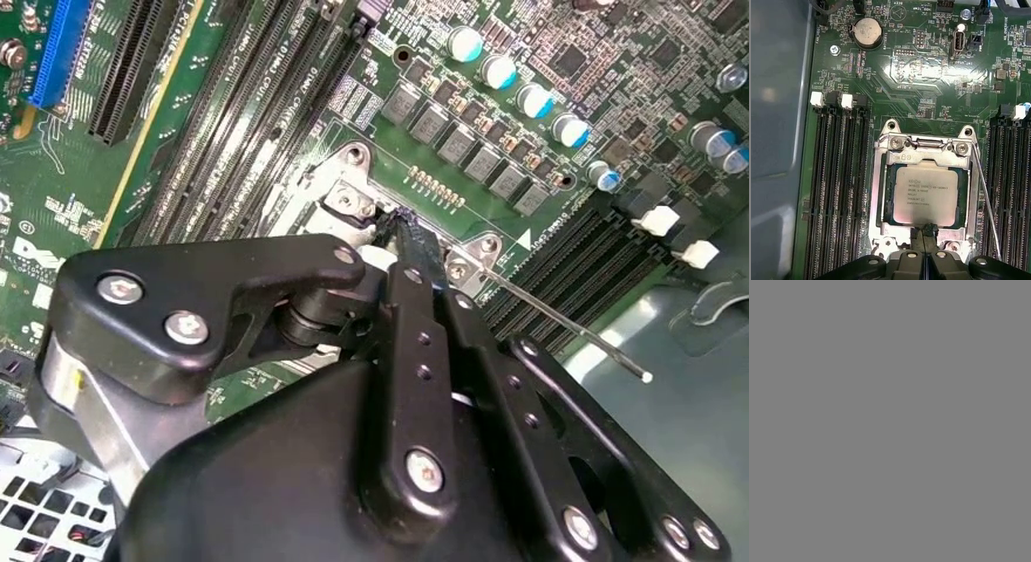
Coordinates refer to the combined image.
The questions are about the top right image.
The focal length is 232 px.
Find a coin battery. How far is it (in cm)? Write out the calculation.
Pixel: (866, 31)
Endpoints: (858, 20), (876, 47)
Size in pixels = sqrt((876 - 858)**2 + (47 - 20)**2) = 32 px
Physical size ~ 2.3 cm
Depth = focal length * physical size / size in pixels = 232 * 2.3 / 32 = 16.7 cm
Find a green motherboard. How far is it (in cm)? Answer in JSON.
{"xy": [915, 64], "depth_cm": 17.2}
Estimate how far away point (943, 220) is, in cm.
16.0
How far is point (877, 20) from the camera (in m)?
0.171
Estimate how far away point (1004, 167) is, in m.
0.166
